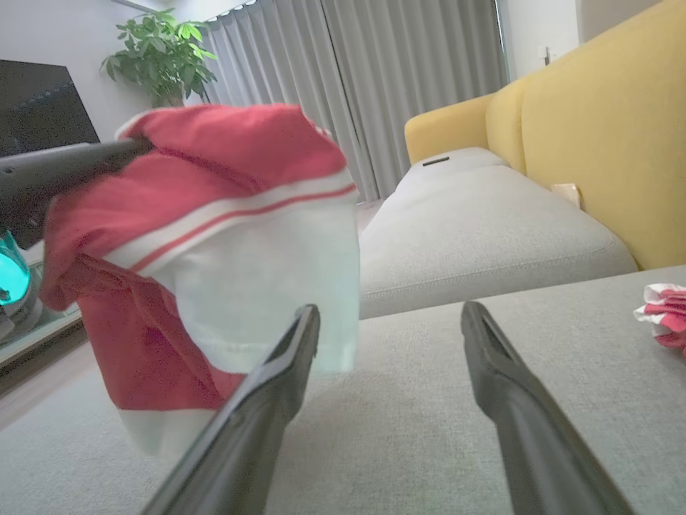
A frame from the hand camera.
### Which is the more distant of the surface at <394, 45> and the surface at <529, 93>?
The surface at <394, 45>

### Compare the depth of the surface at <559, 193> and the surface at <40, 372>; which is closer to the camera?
The surface at <559, 193>

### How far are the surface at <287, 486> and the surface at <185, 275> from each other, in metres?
0.154 metres

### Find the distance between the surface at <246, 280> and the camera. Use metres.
0.197 metres

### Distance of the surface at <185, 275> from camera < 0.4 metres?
Yes

